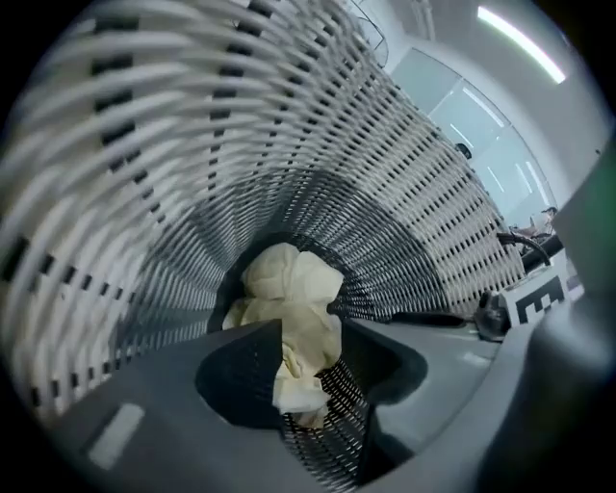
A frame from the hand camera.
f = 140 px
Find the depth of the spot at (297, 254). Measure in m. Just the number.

0.315

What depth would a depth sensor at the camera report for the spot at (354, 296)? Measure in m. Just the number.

0.324

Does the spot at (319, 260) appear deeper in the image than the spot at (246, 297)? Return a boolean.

true

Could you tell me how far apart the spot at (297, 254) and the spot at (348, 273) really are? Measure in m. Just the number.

0.122

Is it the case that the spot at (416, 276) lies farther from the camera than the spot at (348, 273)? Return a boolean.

false

